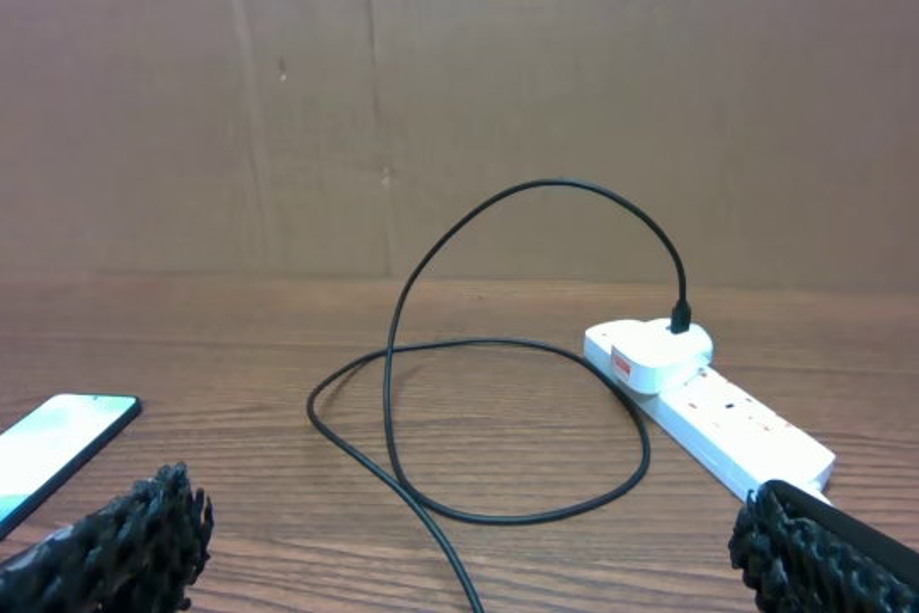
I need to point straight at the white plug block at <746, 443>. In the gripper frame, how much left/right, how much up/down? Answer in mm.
You'd move 159 mm right and 147 mm down.
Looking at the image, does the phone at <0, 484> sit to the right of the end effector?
no
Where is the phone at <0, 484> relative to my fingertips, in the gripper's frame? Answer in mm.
Shift 304 mm left, 173 mm down and 190 mm forward.
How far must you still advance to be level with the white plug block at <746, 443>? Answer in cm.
Approx. 20.1 cm.
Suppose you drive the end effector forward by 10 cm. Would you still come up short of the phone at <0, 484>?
yes
